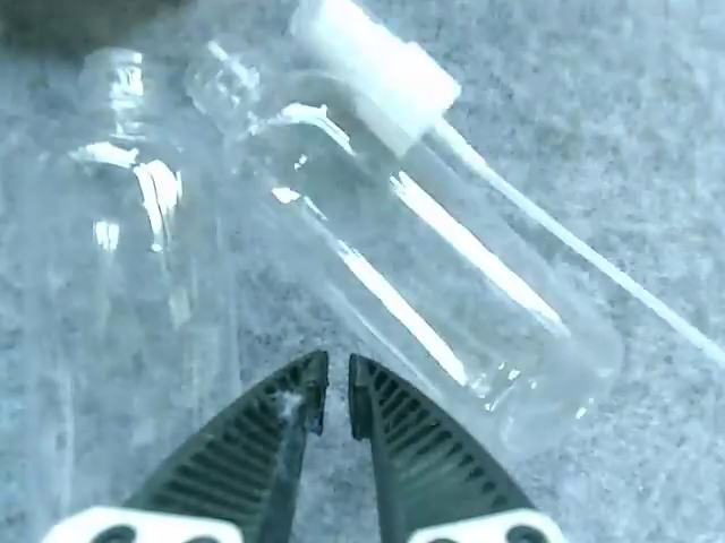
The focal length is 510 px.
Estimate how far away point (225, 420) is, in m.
0.097
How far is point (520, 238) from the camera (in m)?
0.143
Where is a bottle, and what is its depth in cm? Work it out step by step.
Position in the image: (131, 362)
Endpoints: (27, 295), (229, 291)
Apparent span = √((229 − 27)² + (295 − 291)²) = 202 px
Real span ≈ 4.9 cm
Depth = focal length × real span / apparent span = 510 × 4.9 / 202 = 12.4 cm
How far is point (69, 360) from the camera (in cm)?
12.7
